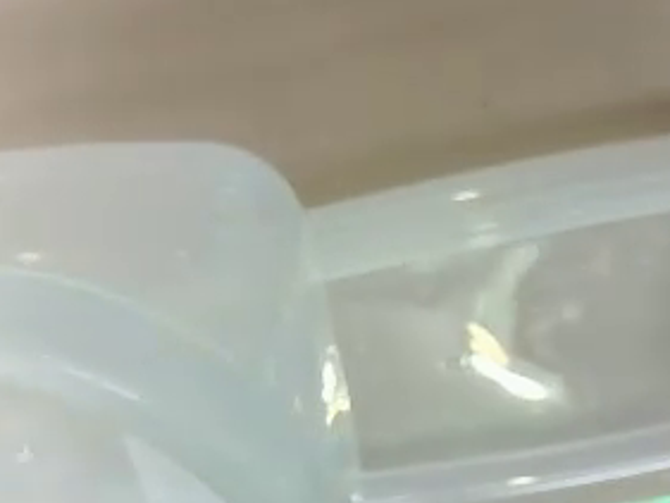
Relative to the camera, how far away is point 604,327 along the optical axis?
365 millimetres

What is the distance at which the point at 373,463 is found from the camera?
400 millimetres

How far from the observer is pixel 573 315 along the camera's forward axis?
0.363m

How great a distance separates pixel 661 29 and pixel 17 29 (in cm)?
24.7

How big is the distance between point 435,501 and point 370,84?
8.15 inches

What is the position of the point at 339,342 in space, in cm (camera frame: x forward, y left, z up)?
(37.3, -0.2, -3.9)

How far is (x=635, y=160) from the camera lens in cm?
33.1

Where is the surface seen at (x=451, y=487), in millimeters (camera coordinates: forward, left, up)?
(406, -57, -113)

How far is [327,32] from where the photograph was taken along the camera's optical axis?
0.318m

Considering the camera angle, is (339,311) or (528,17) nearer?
(528,17)

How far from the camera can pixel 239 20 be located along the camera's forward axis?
1.041 feet

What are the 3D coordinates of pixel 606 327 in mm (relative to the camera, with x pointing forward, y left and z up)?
(365, -118, -31)

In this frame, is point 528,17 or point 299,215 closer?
point 528,17

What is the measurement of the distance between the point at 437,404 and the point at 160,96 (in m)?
0.181

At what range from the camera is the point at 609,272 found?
1.158 feet

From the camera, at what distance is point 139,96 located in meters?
0.331

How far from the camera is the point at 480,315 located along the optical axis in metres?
0.365

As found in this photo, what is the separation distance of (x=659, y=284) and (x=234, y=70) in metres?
0.196

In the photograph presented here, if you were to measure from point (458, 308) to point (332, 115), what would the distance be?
98 millimetres

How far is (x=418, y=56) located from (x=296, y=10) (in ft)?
0.157
